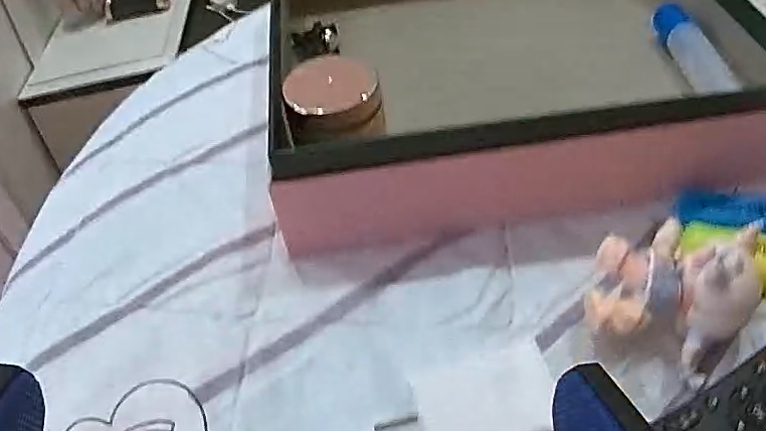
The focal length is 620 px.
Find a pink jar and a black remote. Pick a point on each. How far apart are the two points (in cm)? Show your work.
Pink jar: pixel (334, 100), depth ≈ 26.9 cm
Black remote: pixel (761, 415), depth ≈ 16.5 cm
Offset across the image ≈ 19.3 cm
Depth offset = 26.9 - 16.5 = 10.4 cm
Total distance = √(offset across the image² + depth offset²) = √(19.3² + 10.4²) = 21.9 cm
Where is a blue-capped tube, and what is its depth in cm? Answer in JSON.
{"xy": [696, 47], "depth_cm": 29.8}
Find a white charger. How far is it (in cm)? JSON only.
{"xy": [485, 420], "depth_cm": 18.9}
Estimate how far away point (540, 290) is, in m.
0.243
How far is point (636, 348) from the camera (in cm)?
21.4
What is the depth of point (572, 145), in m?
0.241
